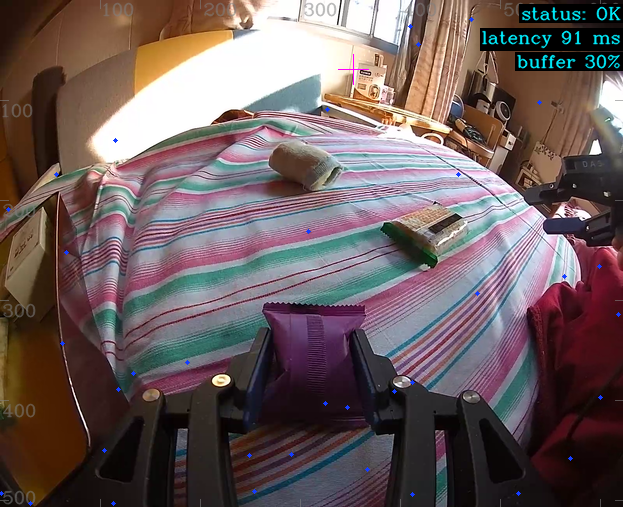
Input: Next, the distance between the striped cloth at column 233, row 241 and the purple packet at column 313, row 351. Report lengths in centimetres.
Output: I get 11.6 centimetres.
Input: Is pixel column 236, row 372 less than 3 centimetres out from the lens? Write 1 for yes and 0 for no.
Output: 0
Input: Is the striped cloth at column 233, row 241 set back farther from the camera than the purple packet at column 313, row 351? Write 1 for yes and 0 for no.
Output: 1
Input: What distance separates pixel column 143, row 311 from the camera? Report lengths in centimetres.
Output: Depth: 12.3 centimetres.
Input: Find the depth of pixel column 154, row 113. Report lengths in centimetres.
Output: Looks like 58.1 centimetres.
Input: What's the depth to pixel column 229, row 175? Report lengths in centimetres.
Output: It's roughly 26.3 centimetres from the lens.
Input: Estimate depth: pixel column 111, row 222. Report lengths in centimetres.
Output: Maybe 17.1 centimetres.
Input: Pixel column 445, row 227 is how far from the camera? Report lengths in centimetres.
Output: It's 20.3 centimetres away.
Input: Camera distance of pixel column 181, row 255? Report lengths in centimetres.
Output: Roughly 15.9 centimetres.
